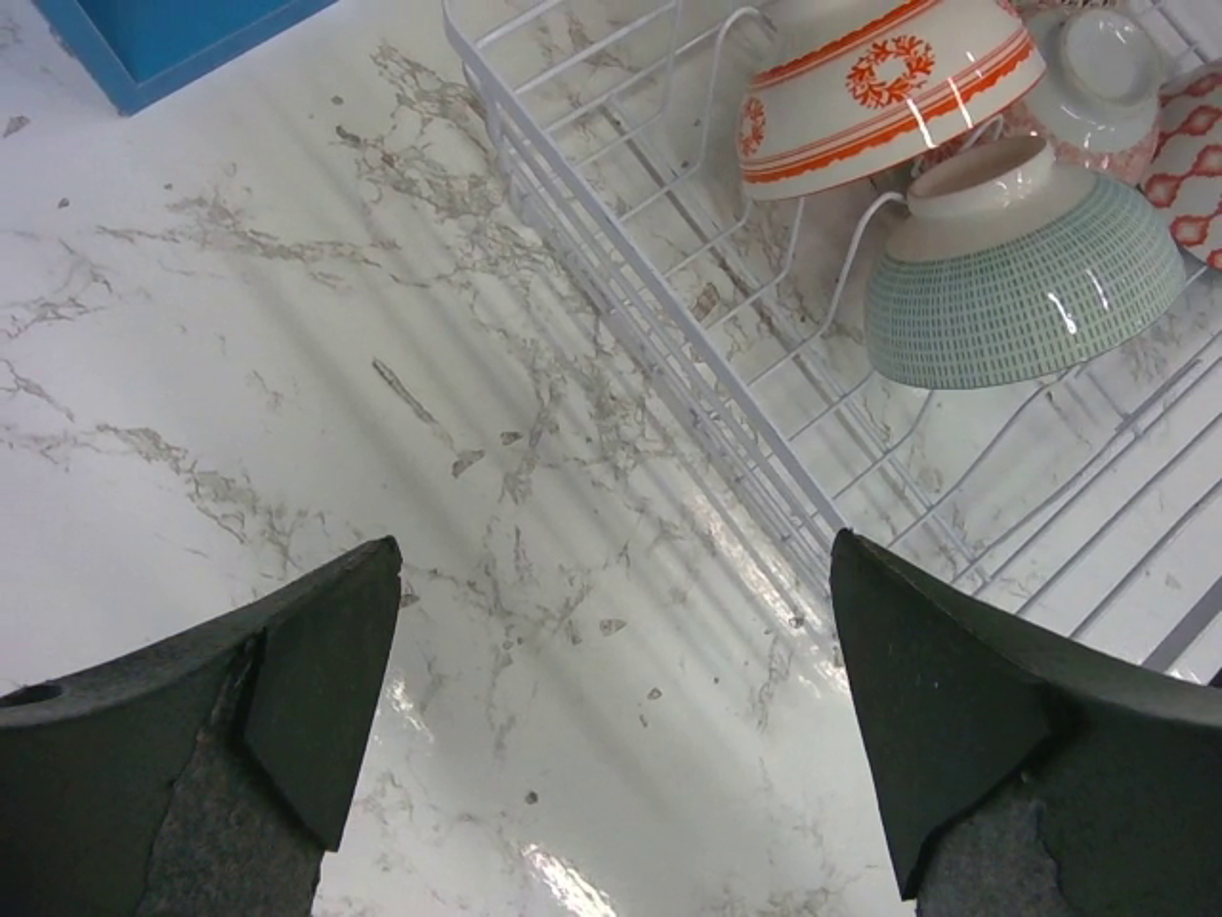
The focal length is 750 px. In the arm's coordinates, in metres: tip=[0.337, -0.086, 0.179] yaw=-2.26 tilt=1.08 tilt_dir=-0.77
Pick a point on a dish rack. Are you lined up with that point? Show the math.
Dish rack: pixel (1058, 497)
Where the gripper would land, going straight down: (562, 582)
Gap right in the image ≈ 0.242 m
Gap up in the image ≈ 0.040 m
Image right, in the arm's axes = (cos(yaw), sin(yaw)) = (cos(-2.26), sin(-2.26)) = (-0.636, -0.772)
Image up, in the arm's axes = (-sin(yaw), cos(yaw)) = (0.772, -0.636)
Move = gap right × image right + gap up × image up = 0.242 × (-0.636, -0.772) + 0.040 × (0.772, -0.636) = (-0.123, -0.212) m
Goal = tip + move = (0.337, -0.086) + (-0.123, -0.212) = (0.214, -0.298) m
Length of the move = √((-0.123)² + (-0.212)²) = 0.245 m
Lined up (within 0.02 m)? 0.245 ≥ 0.02, so no
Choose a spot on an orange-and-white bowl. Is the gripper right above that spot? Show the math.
Orange-and-white bowl: pixel (902, 77)
Where the gripper would land, going straight down: (562, 582)
Gap right in the image ≈ 0.100 m
Gap up in the image ≈ 0.155 m
Image right, in the arm's axes = (cos(yaw), sin(yaw)) = (cos(-2.26), sin(-2.26)) = (-0.636, -0.772)
Image up, in the arm's axes = (-sin(yaw), cos(yaw)) = (0.772, -0.636)
Move = gap right × image right + gap up × image up = 0.100 × (-0.636, -0.772) + 0.155 × (0.772, -0.636) = (0.056, -0.176) m
Goal = tip + move = (0.337, -0.086) + (0.056, -0.176) = (0.393, -0.262) m
Length of the move = √(0.056² + (-0.176)²) = 0.185 m
Lined up (within 0.02 m)? 0.185 ≥ 0.02, so no
